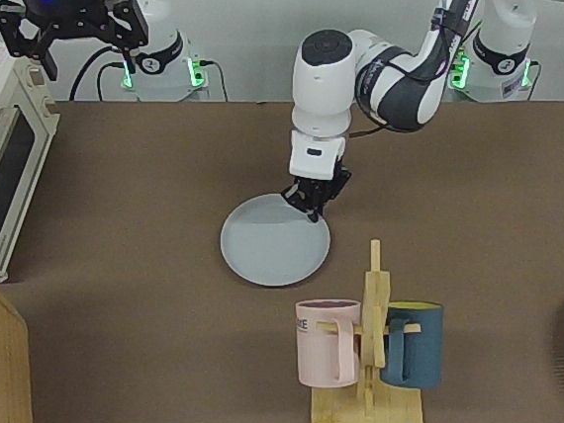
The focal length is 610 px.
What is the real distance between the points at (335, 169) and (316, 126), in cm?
10.9
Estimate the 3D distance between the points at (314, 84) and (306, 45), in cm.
5.3
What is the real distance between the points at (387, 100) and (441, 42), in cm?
10.5
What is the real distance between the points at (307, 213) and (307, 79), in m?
0.308
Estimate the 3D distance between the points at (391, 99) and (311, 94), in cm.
11.1
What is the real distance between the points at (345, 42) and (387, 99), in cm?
9.6
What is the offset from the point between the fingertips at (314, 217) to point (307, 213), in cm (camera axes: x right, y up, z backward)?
-1.1, 0.7, 1.9
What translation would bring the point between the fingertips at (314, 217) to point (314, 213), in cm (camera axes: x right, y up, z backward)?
0.1, 0.7, 2.7
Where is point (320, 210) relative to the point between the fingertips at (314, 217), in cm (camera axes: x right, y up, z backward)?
1.1, 1.4, 2.5
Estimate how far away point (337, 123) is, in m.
0.872
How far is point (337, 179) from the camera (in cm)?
103.7
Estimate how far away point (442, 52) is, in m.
0.828
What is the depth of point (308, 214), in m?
1.057
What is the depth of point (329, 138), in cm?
88.4
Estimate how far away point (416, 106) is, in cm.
83.5
